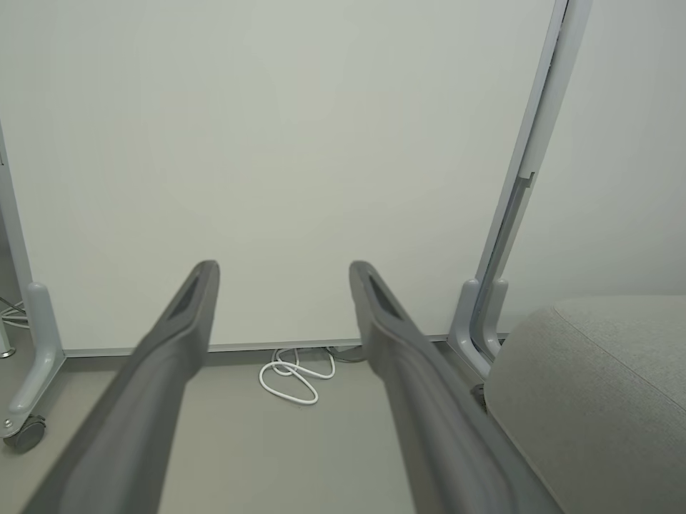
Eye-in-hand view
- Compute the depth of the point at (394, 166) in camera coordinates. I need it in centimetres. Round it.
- It's about 71 cm away.
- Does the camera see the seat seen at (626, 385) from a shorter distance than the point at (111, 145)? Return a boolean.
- true
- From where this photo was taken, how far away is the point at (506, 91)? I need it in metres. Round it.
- Around 0.71 m.
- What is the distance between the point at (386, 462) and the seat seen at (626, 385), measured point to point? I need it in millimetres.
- Just about 411 mm.
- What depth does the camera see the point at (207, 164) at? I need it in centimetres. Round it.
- Maybe 61 cm.
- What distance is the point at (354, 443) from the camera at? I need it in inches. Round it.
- The camera is 28 in from the point at (354, 443).
